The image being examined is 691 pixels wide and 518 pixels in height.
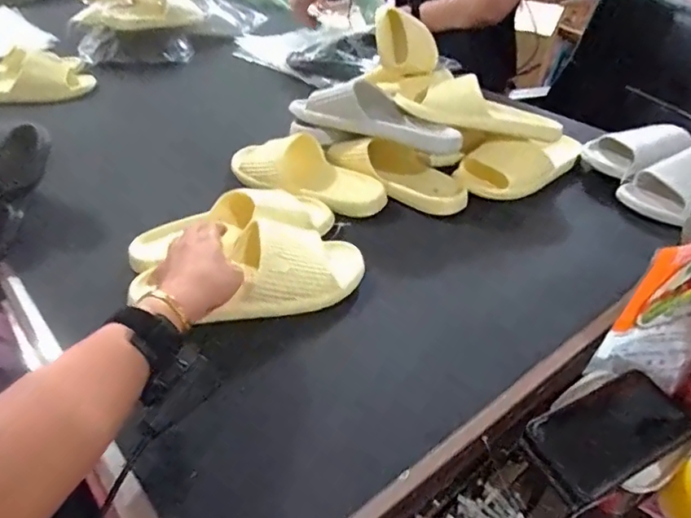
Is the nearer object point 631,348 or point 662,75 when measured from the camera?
point 631,348

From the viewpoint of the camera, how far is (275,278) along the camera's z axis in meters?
0.562

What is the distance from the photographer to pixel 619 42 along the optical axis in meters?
1.331

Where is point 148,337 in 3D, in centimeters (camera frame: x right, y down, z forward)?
(-14.9, 5.9, 40.8)

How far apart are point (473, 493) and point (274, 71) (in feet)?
3.690

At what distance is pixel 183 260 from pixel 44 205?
312 mm

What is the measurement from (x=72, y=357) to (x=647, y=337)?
1.791ft

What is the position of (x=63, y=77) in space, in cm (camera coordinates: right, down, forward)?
(-55.2, -35.4, 105.0)

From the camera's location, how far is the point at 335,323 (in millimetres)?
577

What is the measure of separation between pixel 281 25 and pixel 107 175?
0.595 m

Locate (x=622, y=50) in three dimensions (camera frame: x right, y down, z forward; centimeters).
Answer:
(66.1, -49.7, 132.1)

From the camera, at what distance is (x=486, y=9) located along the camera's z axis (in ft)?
4.236

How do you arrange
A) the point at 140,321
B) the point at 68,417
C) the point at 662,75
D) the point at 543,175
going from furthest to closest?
1. the point at 662,75
2. the point at 543,175
3. the point at 140,321
4. the point at 68,417

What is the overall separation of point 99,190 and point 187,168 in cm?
24.1

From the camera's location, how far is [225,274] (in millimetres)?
514

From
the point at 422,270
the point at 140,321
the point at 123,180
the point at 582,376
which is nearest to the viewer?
the point at 140,321

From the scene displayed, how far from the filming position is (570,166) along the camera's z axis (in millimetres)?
842

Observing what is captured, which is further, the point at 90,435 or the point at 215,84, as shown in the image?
the point at 215,84

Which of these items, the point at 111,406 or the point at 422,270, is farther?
the point at 422,270

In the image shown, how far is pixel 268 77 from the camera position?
54.49 inches

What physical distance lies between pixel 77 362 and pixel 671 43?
1.367m

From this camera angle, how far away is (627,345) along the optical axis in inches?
22.54

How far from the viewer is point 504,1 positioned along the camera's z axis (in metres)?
1.290
